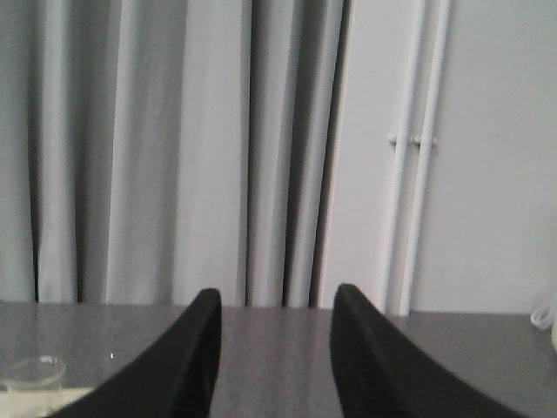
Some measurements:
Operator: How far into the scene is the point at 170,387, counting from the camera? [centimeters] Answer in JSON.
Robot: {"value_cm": 6.9}
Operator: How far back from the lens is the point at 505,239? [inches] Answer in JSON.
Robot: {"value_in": 34.4}
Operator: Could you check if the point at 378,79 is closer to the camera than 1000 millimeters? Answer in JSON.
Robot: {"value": true}
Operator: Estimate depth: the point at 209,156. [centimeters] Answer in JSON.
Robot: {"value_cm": 77.1}
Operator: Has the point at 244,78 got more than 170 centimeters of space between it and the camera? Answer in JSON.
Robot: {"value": false}
